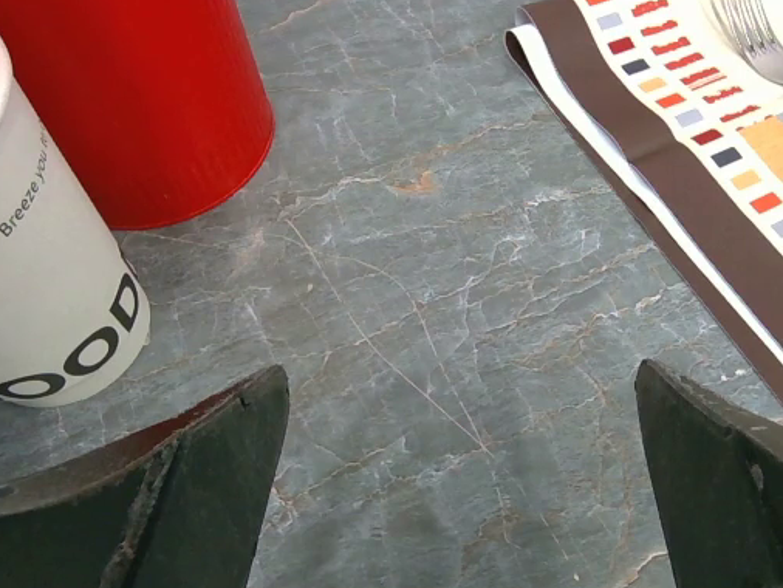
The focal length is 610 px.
In this wrist-cam shot, is the fork on the left or the right side of the fingers?

Right, as far as I can tell.

What's the along-axis gap between the gripper tips and the fork?

9.5 inches along the approach axis.

